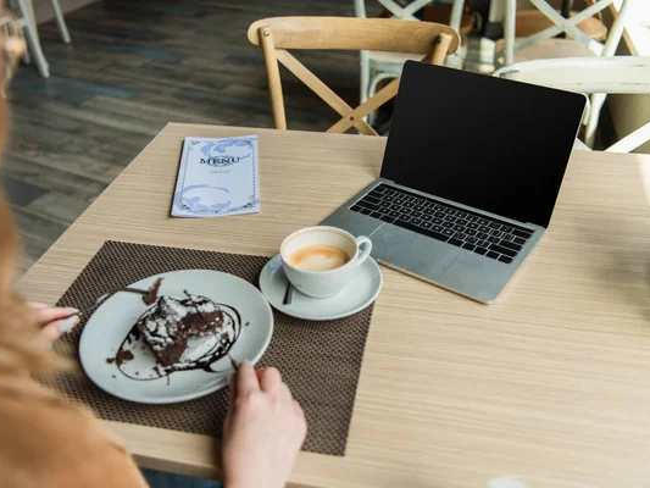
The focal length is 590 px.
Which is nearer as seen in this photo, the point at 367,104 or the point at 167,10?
the point at 367,104

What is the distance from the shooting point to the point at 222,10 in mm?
4621

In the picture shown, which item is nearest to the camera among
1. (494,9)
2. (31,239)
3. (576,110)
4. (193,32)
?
(576,110)

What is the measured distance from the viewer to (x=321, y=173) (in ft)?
3.40

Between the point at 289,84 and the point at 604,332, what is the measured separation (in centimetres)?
279

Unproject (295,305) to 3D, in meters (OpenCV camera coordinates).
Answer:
(-0.04, 0.08, 0.75)

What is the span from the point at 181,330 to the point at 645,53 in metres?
2.05

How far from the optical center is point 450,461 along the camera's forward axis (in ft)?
1.88

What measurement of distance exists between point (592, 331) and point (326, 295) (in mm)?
323

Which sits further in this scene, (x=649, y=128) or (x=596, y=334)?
(x=649, y=128)

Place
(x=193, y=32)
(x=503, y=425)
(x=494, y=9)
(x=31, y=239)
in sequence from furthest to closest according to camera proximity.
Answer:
(x=193, y=32)
(x=494, y=9)
(x=31, y=239)
(x=503, y=425)

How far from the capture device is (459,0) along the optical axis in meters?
2.19

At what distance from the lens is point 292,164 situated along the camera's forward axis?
1071mm

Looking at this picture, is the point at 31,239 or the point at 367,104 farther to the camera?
the point at 31,239

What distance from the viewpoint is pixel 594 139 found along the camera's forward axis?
2707 millimetres

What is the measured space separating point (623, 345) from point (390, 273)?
0.96 feet

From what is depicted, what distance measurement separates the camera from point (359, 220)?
0.91m

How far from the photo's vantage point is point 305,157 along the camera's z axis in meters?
1.09

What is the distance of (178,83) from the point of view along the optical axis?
3405 mm

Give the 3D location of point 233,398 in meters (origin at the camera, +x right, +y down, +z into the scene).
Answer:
(-0.10, 0.16, 0.63)

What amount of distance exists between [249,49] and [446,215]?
3.29 metres

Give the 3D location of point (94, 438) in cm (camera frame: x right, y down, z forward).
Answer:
(-15, 13, 39)

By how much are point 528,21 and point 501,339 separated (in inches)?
103
